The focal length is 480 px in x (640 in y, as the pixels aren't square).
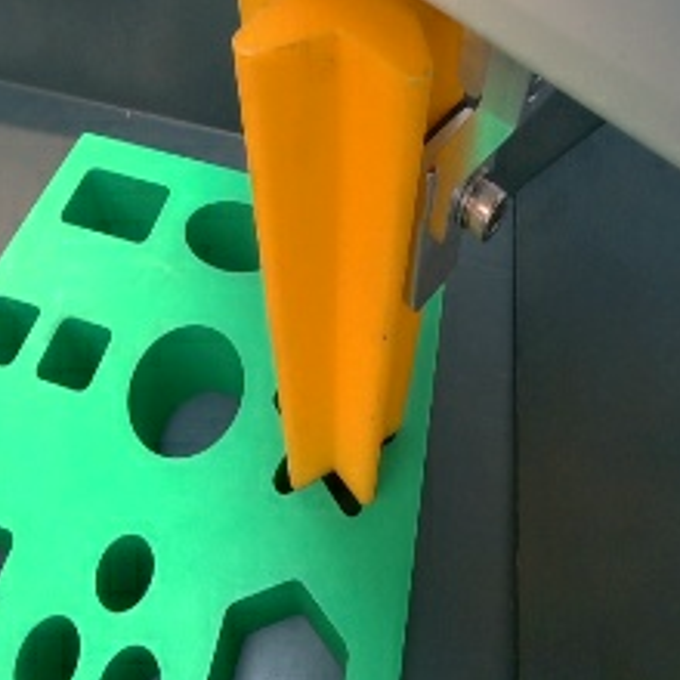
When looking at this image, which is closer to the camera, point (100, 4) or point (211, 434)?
point (211, 434)

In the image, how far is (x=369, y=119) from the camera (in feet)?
0.30

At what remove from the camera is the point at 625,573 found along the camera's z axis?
7.90 inches

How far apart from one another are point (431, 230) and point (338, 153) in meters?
0.03

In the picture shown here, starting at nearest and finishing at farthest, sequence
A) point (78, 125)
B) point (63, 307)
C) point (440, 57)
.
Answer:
point (440, 57) → point (63, 307) → point (78, 125)

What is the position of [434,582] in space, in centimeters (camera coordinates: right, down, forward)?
(4.7, 9.0, 24.1)

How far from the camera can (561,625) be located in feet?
0.70

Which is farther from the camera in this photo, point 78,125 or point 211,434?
point 78,125

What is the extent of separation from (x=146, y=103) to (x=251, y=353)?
9.04 inches

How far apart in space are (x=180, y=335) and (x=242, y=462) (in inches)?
2.49

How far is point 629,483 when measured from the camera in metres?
0.21

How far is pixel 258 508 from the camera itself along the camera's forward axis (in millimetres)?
203

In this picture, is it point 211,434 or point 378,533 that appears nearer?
point 378,533

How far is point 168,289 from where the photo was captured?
249 mm

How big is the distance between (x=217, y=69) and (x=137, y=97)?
2.91 inches

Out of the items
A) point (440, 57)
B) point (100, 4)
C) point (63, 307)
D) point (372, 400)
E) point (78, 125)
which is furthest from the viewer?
point (78, 125)

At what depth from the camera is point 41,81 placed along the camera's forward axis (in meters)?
0.38

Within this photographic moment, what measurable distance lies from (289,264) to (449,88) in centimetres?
4.7

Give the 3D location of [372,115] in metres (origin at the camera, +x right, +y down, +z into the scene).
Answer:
(0.006, -0.032, 0.091)

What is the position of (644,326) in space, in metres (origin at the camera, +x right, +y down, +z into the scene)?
(0.152, -0.005, 0.237)

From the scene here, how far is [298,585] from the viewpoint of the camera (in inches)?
7.72

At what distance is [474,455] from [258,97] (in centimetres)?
21.9

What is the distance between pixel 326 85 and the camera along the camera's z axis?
9.2 cm
